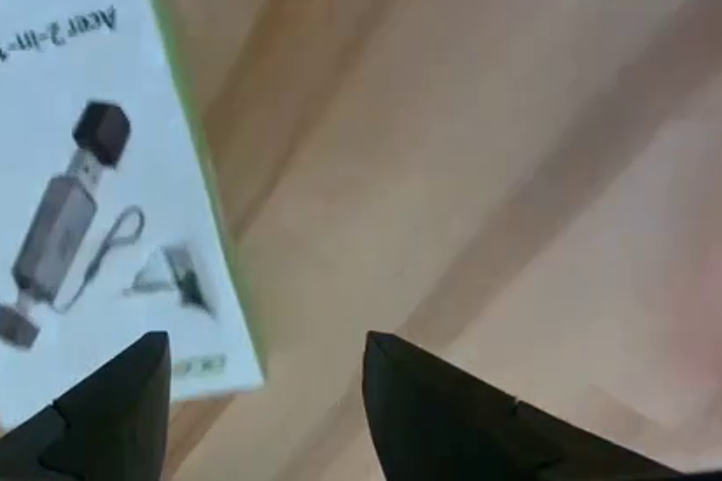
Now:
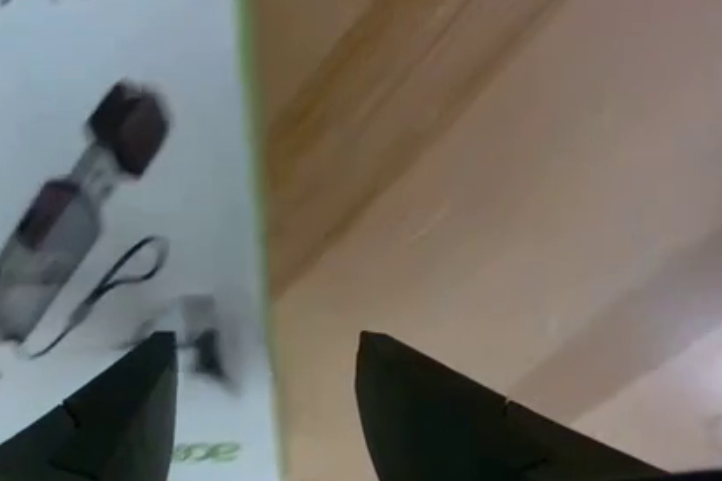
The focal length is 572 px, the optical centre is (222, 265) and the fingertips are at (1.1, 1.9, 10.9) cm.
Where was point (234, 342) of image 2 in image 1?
[207, 278]
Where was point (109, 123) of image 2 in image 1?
[88, 130]
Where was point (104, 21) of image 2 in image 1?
[72, 62]
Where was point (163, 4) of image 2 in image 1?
[110, 44]
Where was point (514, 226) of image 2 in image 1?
[415, 155]
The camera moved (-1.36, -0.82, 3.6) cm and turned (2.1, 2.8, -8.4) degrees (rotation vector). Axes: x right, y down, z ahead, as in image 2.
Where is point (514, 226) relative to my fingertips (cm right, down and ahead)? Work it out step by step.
Same point in image 1: (415, 155)
Lens distortion: small
Corrected for the turn = (415, 155) rotated by (-2.1, -2.8, 8.4) degrees = (396, 205)
Shift in x = 396 − 514 = -118 px
Pixels from centre = 396 − 222 = 174 px
Depth = (focal length × move right − pixels from centre × move ahead) ÷ shift = (572 × (-1.36) − 174 × 3.6) ÷ (-118) = (-777.92 − 626.4) ÷ (-118) = -1404.32 ÷ (-118) = 11.9 cm
Right of the camera = (x − centre x) × depth ÷ focal length = (514 − 222) × 11.9 ÷ 572 = 6.1 cm
Down from the camera = (y − centre y) × depth ÷ focal length = (226 − 265) × 11.9 ÷ 572 = -0.8 cm
From the fingertips = (right, down, depth) − fingertips = (6.1, -0.8, 11.9) − (1.1, 1.9, 10.9) = (5.0, -2.7, 1.0) cm
If I closed now, would that point be between the fingertips? no
